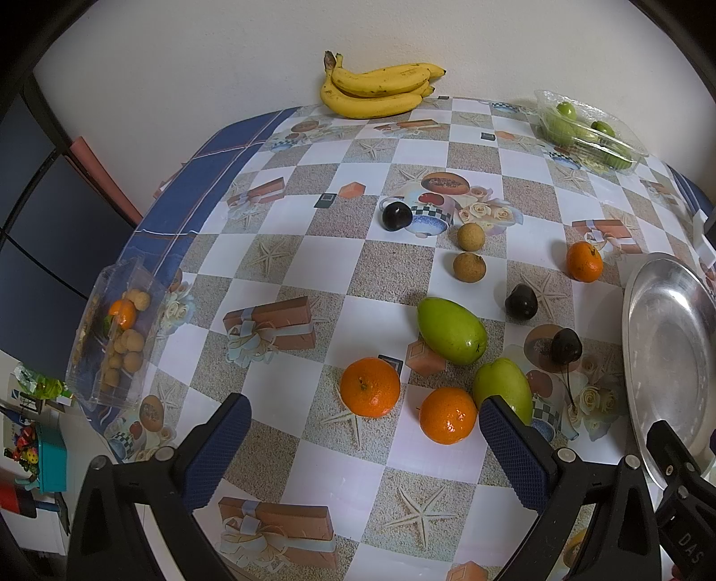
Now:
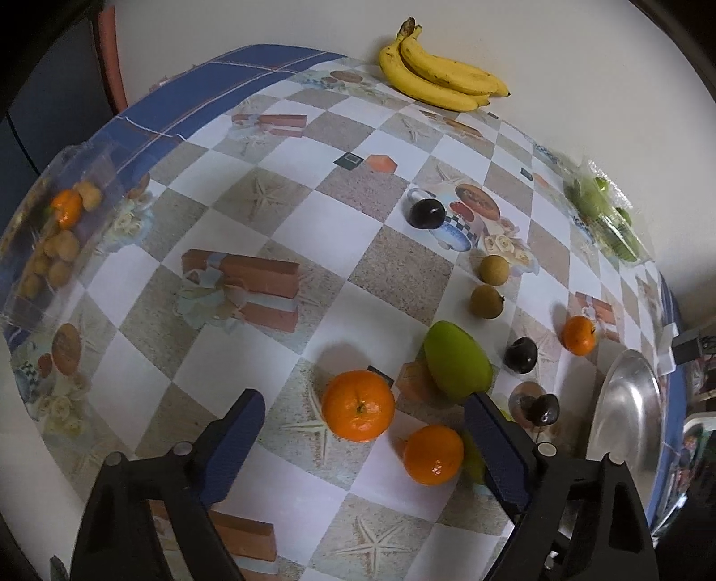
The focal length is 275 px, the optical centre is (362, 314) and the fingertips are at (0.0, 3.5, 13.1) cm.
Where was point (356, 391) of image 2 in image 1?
[357, 374]
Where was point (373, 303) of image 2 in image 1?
[371, 305]
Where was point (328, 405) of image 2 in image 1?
[343, 393]
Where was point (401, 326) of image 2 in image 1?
[398, 315]
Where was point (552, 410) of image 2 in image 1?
[573, 346]
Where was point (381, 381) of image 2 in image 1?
[382, 362]
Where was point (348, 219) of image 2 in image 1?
[336, 247]
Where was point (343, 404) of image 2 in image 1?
[350, 387]
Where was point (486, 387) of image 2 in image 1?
[485, 343]
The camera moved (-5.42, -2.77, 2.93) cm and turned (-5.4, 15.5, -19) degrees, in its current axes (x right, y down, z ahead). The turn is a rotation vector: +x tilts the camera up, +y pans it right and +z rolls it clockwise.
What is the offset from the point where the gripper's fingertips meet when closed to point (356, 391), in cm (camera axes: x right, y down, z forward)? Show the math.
Match in image 1: (357, 374)
Lens distortion: small
Corrected for the turn = (357, 374) rotated by (5.4, -15.5, 19) degrees = (266, 332)
Parallax in x = 266 - 356 = -90 px
Pixels from centre = 266 - 362 = -96 px
Depth = (focal length * move right - pixels from centre * move ahead) / parallax = (275 * (-5.42) - (-96) * 2.93) / (-90) = (-1490.5 - (-281.28)) / (-90) = -1209.22 / (-90) = 13.4 cm
Right of the camera = (x - centre x) * depth / focal length = (356 - 362) * 13.4 / 275 = -0.3 cm
Down from the camera = (y - centre y) * depth / focal length = (391 - 314) * 13.4 / 275 = 3.8 cm
From the fingertips = (right, down, depth) - fingertips = (-0.3, 3.8, 13.4) - (0.0, 3.5, 13.1) = (-0.3, 0.3, 0.3) cm
Between the fingers? yes
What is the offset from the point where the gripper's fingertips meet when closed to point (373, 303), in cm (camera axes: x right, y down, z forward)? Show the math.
Match in image 1: (371, 305)
Lens distortion: small
Corrected for the turn = (371, 305) rotated by (5.4, -15.5, 19) degrees = (303, 270)
Parallax in x = 303 - 373 = -70 px
Pixels from centre = 303 - 362 = -59 px
Depth = (focal length * move right - pixels from centre * move ahead) / parallax = (275 * (-5.42) - (-59) * 2.93) / (-70) = (-1490.5 - (-172.87)) / (-70) = -1317.63 / (-70) = 18.8 cm
Right of the camera = (x - centre x) * depth / focal length = (373 - 362) * 18.8 / 275 = 0.8 cm
Down from the camera = (y - centre y) * depth / focal length = (303 - 314) * 18.8 / 275 = -0.8 cm
From the fingertips = (right, down, depth) - fingertips = (0.8, -0.8, 18.8) - (0.0, 3.5, 13.1) = (0.8, -4.3, 5.7) cm
Between the fingers? no
